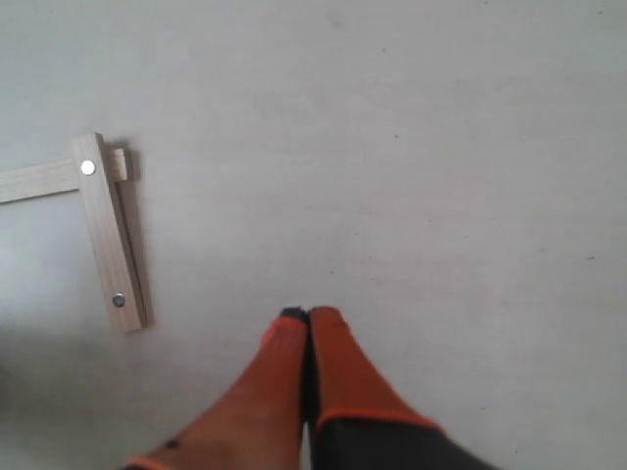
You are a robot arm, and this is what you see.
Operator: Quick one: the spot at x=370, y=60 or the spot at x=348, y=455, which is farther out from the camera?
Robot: the spot at x=370, y=60
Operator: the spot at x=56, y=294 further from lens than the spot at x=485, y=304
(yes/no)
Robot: yes
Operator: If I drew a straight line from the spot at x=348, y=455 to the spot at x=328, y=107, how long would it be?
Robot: 21.3 centimeters
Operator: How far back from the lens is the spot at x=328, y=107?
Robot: 25.5 centimeters
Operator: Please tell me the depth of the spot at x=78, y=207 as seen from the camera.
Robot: 28.1 centimeters
